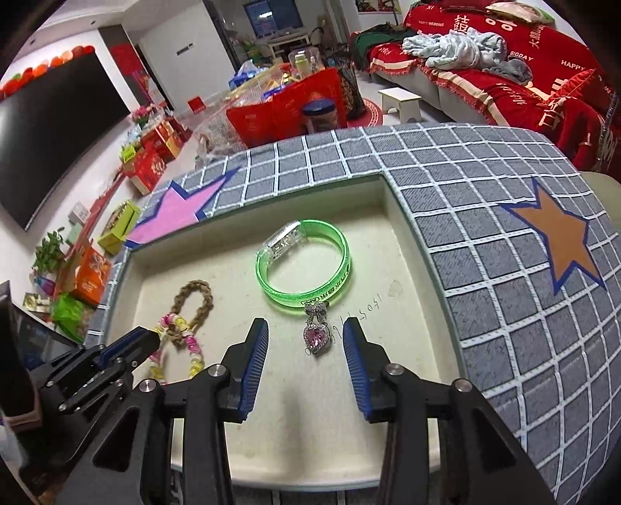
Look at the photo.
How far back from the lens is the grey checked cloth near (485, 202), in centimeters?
It's 18.0 cm away.
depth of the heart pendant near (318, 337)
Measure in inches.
The depth is 5.9 in.
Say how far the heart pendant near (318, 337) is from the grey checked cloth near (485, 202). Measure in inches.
Best guess: 8.1 in.
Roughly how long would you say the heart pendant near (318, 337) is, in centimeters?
I'd say 3.3 cm.
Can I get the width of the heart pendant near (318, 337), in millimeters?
It's about 16 mm across.
